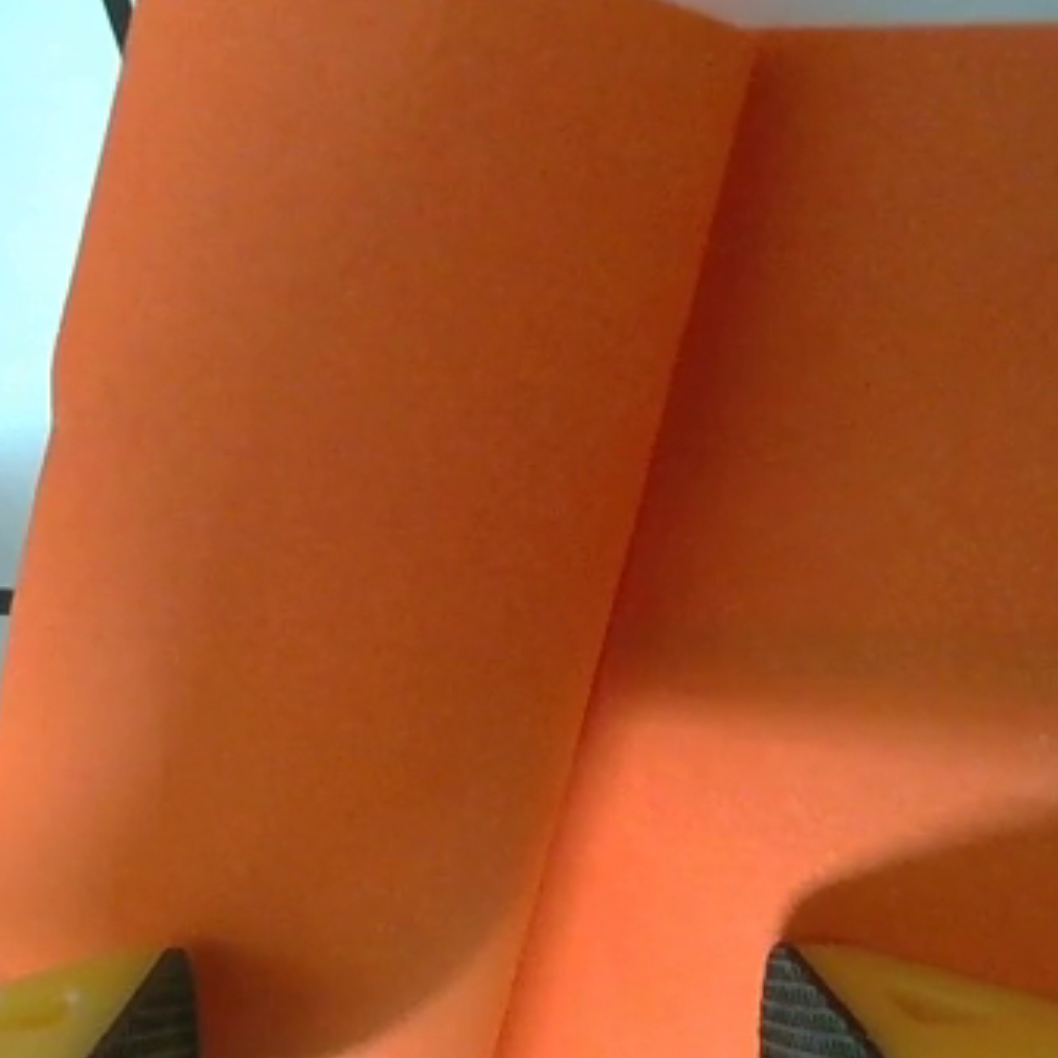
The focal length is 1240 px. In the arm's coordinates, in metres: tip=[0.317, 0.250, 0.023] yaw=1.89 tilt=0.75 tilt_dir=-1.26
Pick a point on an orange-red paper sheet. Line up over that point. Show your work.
Orange-red paper sheet: pixel (1031, 657)
Spot straight below the gripper: (488, 1004)
Gap right in the image ≈ 0.028 m
Gap up in the image ≈ 0.035 m
Image right, in the arm's axes = (cos(yaw), sin(yaw)) = (cos(1.89), sin(1.89)) = (-0.314, 0.949)
Image up, in the arm's axes = (-sin(yaw), cos(yaw)) = (-0.949, -0.314)
Move = gap right × image right + gap up × image up = 0.028 × (-0.314, 0.949) + 0.035 × (-0.949, -0.314) = (-0.042, 0.016) m
Target = tip + move = (0.317, 0.250) + (-0.042, 0.016) = (0.275, 0.266) m
Length of the move = √((-0.042)² + 0.016²) = 0.045 m
Lined up before the move (within 0.02 m)? 0.045 ≥ 0.02, so no
